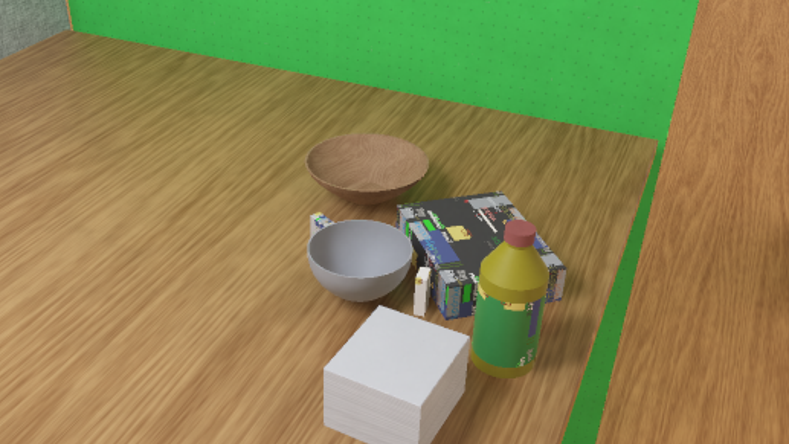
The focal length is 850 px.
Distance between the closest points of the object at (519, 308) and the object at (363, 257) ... 100 mm
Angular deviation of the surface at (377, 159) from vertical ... 48°
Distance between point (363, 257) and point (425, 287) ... 118 mm
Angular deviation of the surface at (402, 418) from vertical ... 0°
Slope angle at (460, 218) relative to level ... 0°
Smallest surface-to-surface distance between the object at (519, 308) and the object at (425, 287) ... 71 mm
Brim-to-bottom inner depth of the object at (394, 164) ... 52 mm
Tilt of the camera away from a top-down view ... 58°
